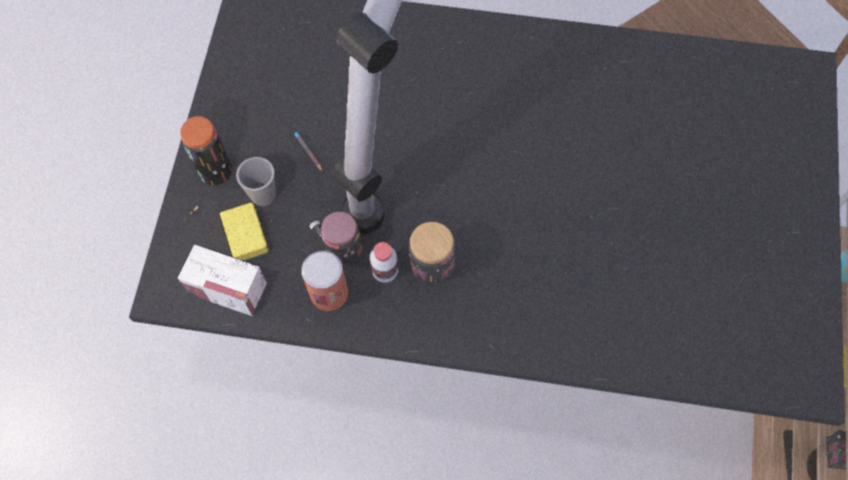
The estimated length of the sponge at (244,233) is 0.1m.
The sponge at (244,233) appears at a camera distance of 1.6m.
